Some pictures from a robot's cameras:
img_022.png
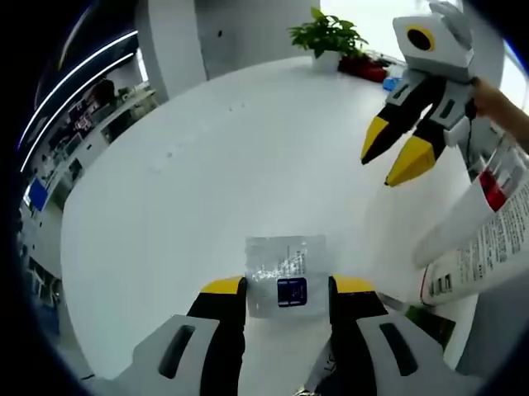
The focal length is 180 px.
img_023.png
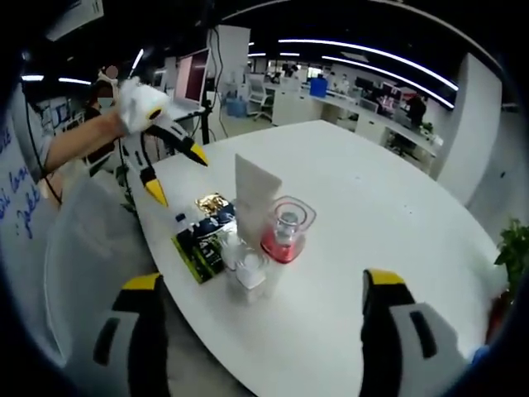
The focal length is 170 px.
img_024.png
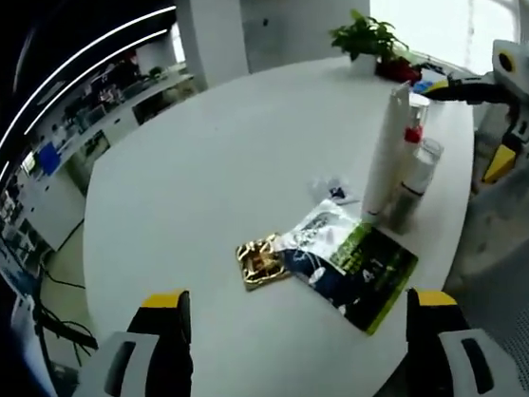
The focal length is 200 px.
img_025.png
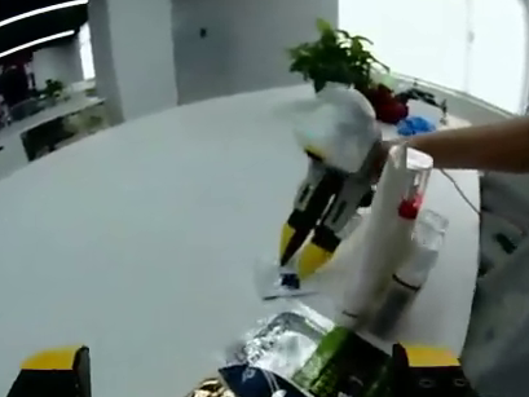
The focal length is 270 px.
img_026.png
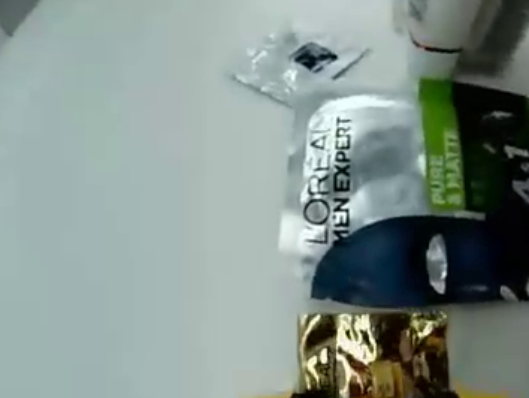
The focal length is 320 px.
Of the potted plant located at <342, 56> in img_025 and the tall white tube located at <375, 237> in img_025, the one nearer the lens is the tall white tube.
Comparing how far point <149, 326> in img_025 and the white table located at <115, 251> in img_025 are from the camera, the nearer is point <149, 326> in img_025.
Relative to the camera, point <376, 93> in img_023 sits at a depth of 118.9 inches.
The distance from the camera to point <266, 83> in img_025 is 104.2 inches.
